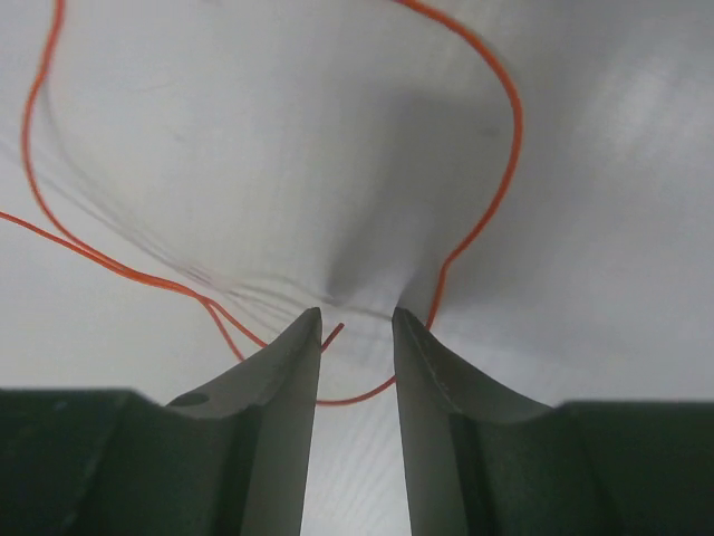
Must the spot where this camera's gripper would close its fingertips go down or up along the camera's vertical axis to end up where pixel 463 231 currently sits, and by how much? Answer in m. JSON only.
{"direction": "up", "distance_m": 0.029}

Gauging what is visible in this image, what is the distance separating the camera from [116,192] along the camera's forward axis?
0.177 m

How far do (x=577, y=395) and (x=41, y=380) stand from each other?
0.980 ft

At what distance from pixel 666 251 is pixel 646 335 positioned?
31mm

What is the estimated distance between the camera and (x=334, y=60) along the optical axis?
0.129 meters

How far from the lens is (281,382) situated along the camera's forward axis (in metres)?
0.094

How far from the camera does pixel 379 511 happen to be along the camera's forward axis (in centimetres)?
23.5

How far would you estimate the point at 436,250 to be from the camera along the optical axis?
0.149 metres

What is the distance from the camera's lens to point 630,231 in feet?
0.424

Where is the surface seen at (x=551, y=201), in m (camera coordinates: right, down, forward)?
(0.057, -0.020, 0.131)

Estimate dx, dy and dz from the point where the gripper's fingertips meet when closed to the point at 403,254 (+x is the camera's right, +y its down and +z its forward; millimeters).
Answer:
(16, -22, 4)

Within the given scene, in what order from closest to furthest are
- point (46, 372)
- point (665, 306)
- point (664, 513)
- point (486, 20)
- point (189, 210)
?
point (664, 513) → point (486, 20) → point (665, 306) → point (189, 210) → point (46, 372)

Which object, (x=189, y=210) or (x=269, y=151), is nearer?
(x=269, y=151)

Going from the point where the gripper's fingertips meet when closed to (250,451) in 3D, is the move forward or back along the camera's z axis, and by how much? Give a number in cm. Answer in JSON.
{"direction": "back", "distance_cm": 7.8}

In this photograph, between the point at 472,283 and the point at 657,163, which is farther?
the point at 472,283

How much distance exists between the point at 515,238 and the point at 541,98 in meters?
0.042

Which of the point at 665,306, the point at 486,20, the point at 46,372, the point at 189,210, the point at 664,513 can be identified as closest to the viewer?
the point at 664,513

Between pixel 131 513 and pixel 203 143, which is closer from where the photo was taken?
pixel 131 513

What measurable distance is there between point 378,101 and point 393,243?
0.047 meters

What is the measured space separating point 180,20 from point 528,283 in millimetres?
140

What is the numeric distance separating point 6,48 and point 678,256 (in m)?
0.240

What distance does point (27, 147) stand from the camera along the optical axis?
0.180 m

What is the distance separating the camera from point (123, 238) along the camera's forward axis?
189 millimetres

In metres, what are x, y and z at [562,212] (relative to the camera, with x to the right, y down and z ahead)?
(0.061, -0.017, 0.132)

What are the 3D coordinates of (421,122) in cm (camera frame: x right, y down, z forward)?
(1.8, -4.3, 13.0)

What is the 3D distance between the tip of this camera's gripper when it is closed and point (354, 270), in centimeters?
2.1

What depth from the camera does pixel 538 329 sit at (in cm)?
15.4
